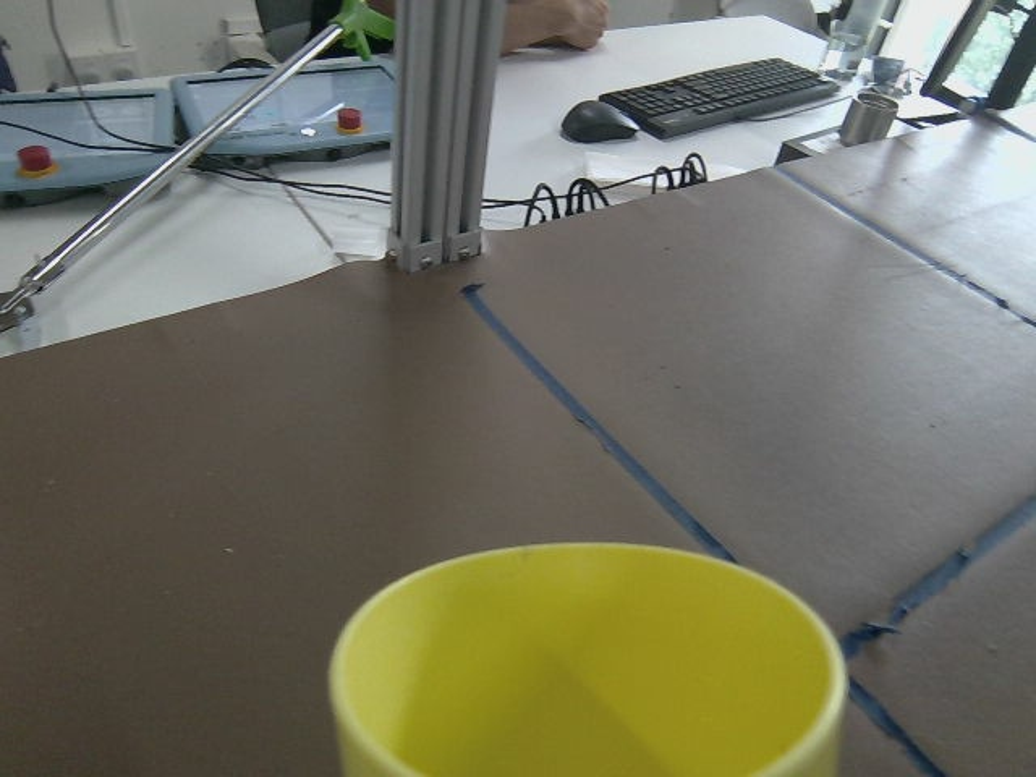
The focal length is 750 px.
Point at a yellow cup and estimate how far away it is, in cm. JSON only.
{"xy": [606, 659], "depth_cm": 14.6}
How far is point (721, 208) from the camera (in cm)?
69.1
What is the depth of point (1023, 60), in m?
1.004
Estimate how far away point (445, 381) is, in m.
0.477
